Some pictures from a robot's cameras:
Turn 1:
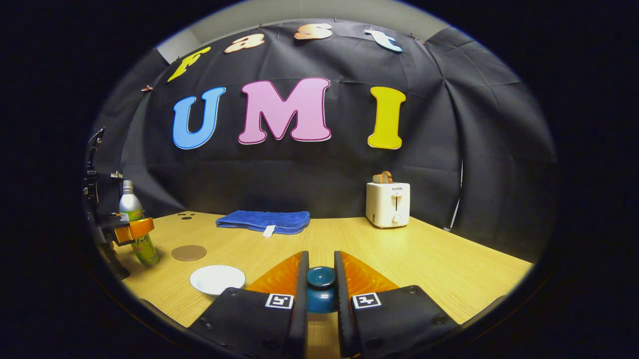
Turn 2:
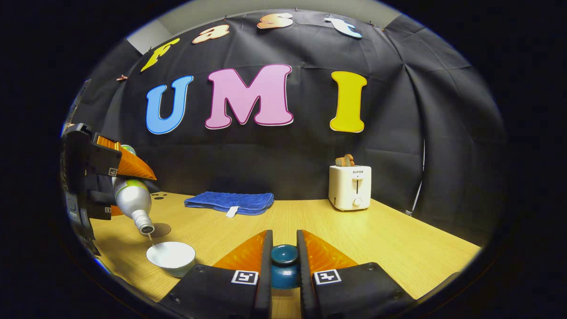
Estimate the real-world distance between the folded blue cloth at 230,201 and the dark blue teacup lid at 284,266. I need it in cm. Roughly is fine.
It's about 54 cm.
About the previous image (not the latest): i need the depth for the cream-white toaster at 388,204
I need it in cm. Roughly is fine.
I'd estimate 49 cm.
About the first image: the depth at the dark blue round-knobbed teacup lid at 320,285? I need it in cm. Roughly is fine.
Somewhere near 9 cm.
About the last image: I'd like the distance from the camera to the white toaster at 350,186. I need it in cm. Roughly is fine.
It's about 45 cm away.
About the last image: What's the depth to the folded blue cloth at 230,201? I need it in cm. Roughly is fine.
The camera is 57 cm from the folded blue cloth at 230,201.
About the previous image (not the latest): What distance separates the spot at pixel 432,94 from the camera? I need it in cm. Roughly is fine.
The spot at pixel 432,94 sits about 50 cm away.
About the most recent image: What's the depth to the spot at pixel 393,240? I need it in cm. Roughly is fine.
Estimated at 22 cm.
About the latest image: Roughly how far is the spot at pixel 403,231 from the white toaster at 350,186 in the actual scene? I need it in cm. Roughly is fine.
About 24 cm, straight-line.
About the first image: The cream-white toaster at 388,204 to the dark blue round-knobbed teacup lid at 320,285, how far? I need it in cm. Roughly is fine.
My estimate is 45 cm.
